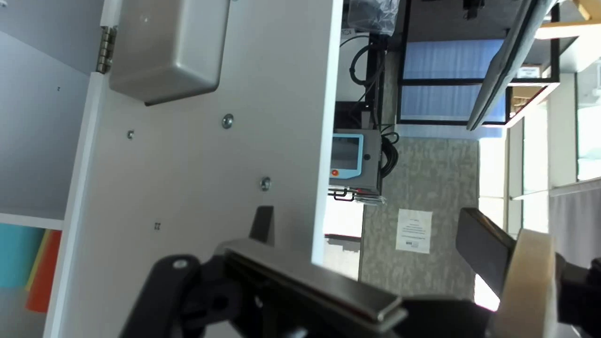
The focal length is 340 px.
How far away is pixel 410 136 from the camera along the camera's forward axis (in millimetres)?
2160

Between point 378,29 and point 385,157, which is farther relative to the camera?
point 385,157

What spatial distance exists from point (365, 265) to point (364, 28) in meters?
1.384

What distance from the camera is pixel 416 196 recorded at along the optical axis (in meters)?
2.132

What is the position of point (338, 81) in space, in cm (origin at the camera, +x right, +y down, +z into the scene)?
(17.6, -43.8, 169.6)

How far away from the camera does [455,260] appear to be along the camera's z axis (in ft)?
6.778

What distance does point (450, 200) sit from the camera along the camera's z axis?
6.929 feet

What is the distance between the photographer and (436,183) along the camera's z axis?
83.79 inches

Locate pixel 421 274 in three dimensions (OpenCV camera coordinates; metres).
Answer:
(0.720, 0.629, 2.087)

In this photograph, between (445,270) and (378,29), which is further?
(445,270)

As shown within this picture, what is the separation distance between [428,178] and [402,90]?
1.854ft

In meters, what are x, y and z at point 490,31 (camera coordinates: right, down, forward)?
(1.164, -0.866, 2.135)

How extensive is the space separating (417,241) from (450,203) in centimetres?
30.7

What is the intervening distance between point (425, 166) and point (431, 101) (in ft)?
1.309

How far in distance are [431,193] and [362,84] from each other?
35.34 inches

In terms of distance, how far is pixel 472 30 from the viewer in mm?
2138

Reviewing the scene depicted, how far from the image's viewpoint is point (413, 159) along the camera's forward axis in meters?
2.152

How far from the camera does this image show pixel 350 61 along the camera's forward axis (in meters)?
1.686

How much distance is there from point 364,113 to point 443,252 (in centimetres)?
104.5

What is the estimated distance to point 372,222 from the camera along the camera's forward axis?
215.9 centimetres
